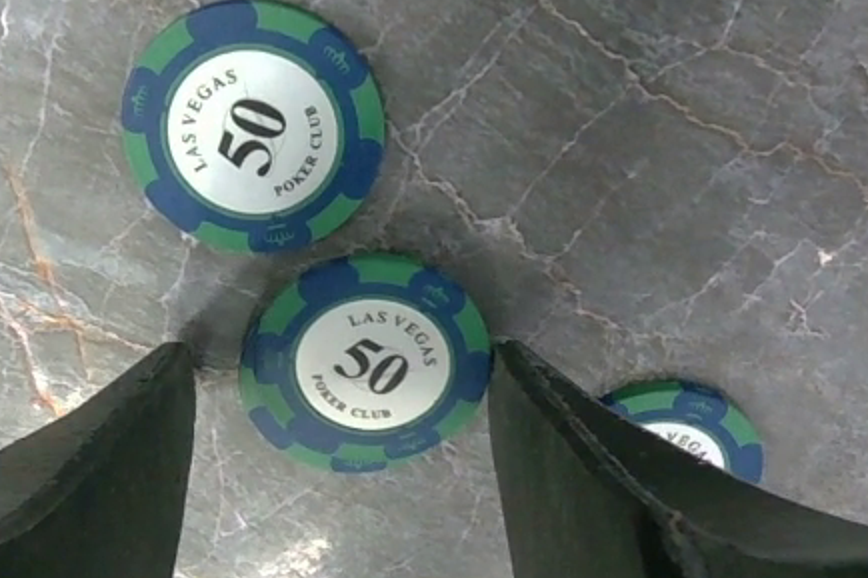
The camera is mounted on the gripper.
1. The gripper needs to line up with the chip at pixel column 251, row 115; what side-to-side move does that take?
1.3 cm left
2. Depth to the chip at pixel column 251, row 115, please.
13.0 cm
